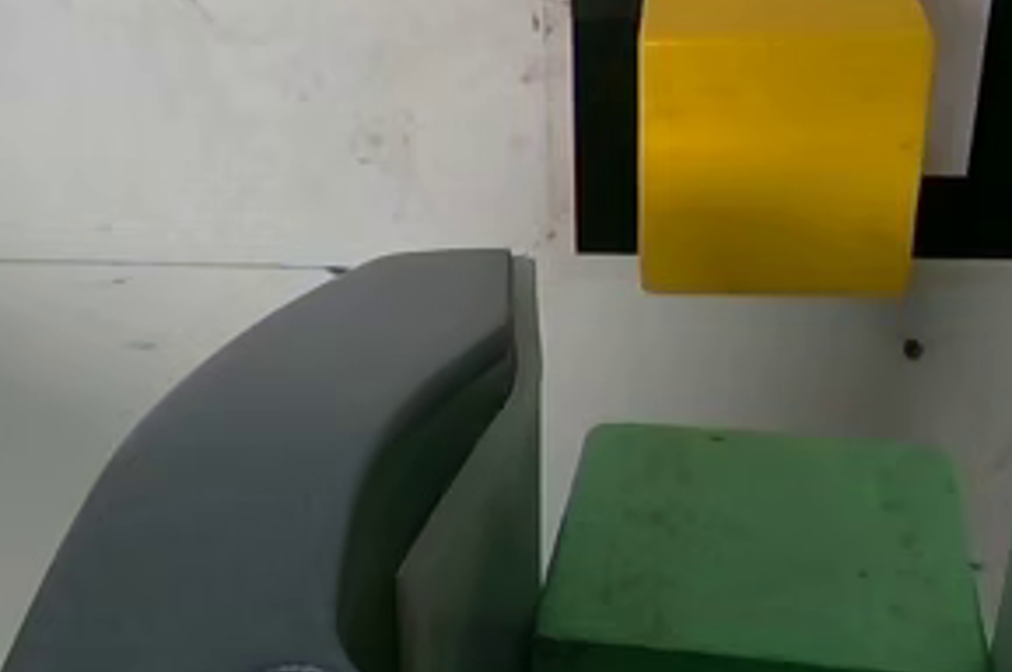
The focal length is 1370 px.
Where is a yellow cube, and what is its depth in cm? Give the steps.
Pixel: (779, 71)
Edge pixels: (642, 127), (926, 127)
Size in pixels = 926 − 642 = 284 px
Real size ≈ 4.1 cm
Depth = focal length × real size / size in pixels = 1370 × 4.1 / 284 = 19.8 cm
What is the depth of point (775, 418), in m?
0.309
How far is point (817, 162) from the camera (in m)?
0.200
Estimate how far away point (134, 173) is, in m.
0.294
